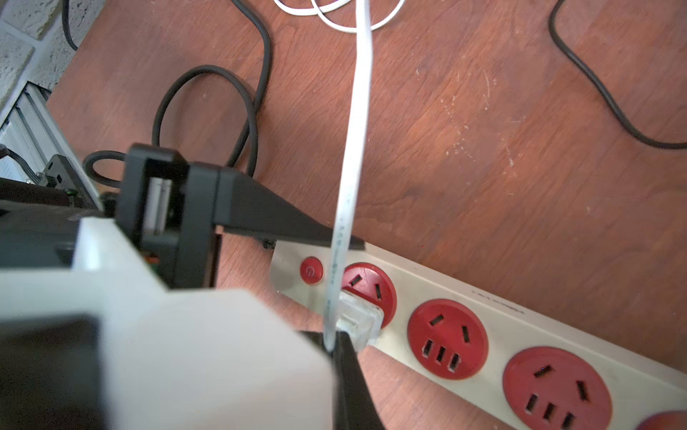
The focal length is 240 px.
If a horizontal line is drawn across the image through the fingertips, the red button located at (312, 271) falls above it.
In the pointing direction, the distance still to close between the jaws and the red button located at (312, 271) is 5.5 cm.
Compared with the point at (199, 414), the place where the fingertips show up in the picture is higher.
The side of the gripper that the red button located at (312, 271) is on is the left.
